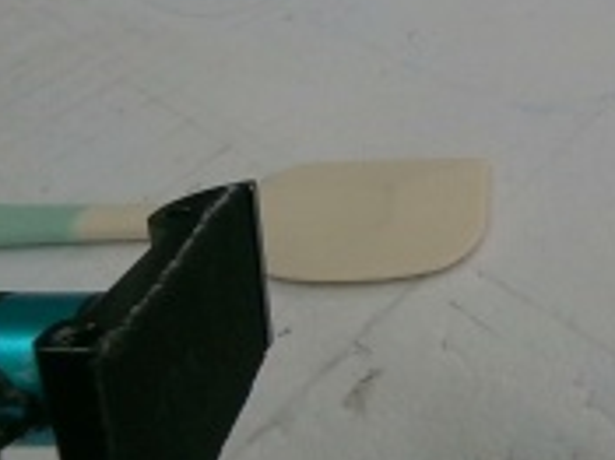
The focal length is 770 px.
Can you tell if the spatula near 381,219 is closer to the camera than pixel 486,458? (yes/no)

no

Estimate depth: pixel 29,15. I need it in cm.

30.5 centimetres from the camera.

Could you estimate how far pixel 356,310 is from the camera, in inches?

6.8 inches from the camera.

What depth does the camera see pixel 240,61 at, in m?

I'd estimate 0.253 metres.

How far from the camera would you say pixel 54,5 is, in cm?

Estimated at 30.7 centimetres.

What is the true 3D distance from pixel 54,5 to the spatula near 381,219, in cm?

Best guess: 18.2 centimetres.

